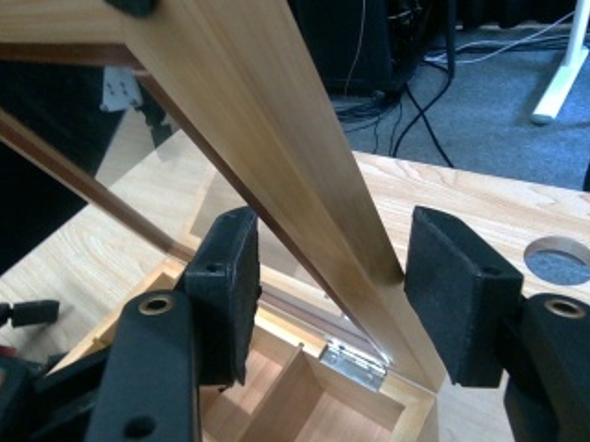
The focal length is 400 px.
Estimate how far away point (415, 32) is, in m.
1.599
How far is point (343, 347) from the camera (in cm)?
23.5
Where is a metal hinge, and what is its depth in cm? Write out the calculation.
Position in the image: (342, 358)
Opposite edges: (325, 350), (383, 379)
Size in the image = sqrt((383 - 325)**2 + (379 - 350)**2) = 65 px
Actual size ~ 3.6 cm
Distance = focal length * actual size / size in the image = 400 * 3.6 / 65 = 22.2 cm
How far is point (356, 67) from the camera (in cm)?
148.5
